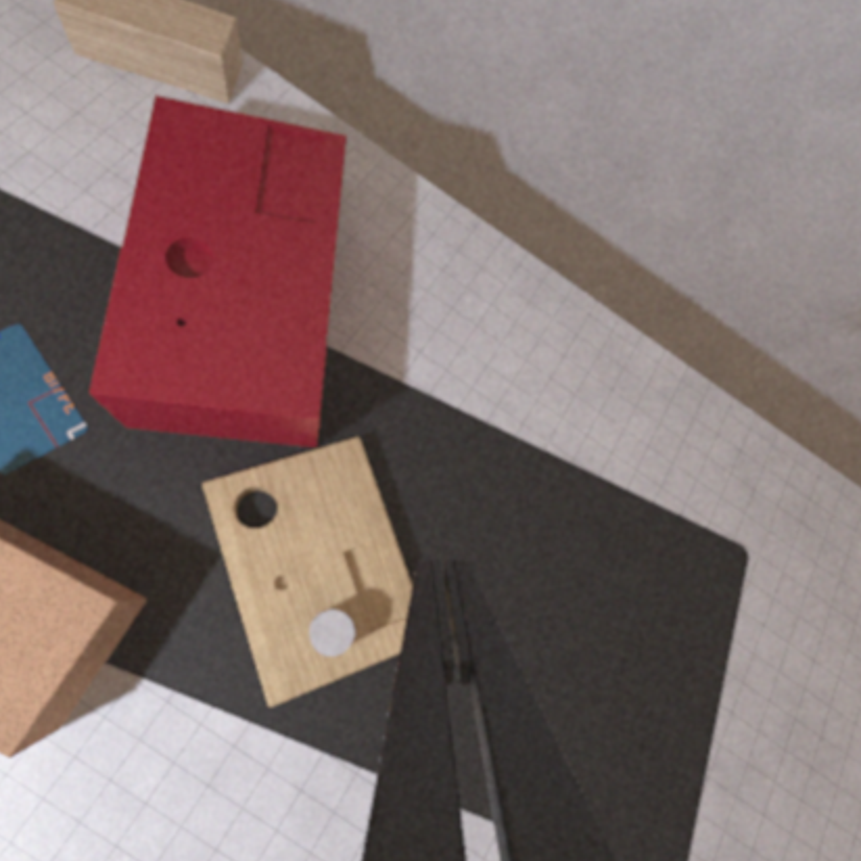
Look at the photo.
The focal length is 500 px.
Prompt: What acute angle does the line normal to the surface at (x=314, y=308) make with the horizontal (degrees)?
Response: 90°

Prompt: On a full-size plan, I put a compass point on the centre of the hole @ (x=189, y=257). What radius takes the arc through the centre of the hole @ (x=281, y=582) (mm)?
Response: 195 millimetres

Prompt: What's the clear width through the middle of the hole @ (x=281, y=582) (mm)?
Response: 9 millimetres

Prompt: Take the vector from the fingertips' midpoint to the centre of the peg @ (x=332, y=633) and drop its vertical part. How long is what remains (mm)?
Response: 30 millimetres

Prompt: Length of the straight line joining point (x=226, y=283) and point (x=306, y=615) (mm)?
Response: 204 millimetres

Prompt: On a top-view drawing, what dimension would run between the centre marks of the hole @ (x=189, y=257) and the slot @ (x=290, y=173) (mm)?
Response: 88 millimetres

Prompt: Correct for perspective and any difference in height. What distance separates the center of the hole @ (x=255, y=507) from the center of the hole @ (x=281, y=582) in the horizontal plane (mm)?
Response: 49 millimetres

